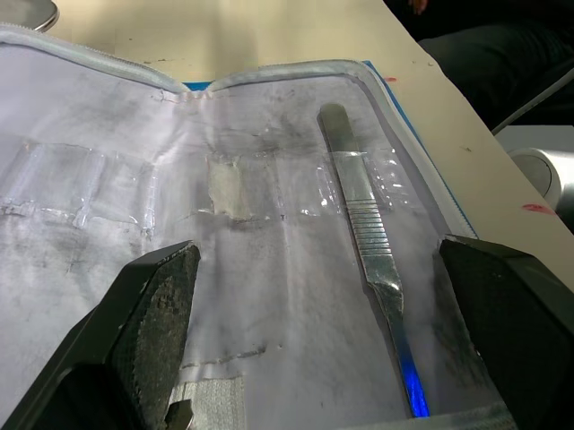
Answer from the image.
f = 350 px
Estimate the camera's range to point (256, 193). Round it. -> 12 centimeters
